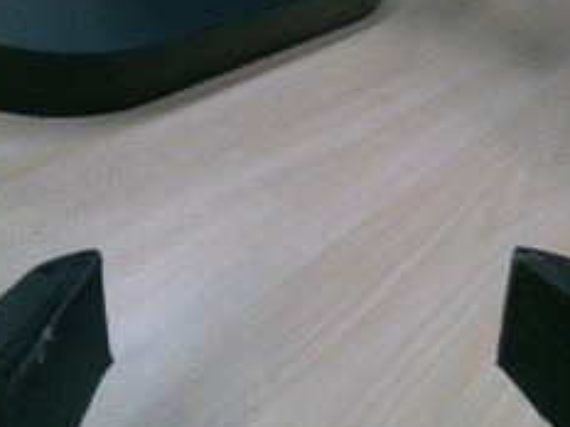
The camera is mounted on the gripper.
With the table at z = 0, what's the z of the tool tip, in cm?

Approximately 6.0 cm.

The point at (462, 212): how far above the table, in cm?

Approximately 0.0 cm.

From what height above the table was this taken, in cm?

Approximately 14.9 cm.

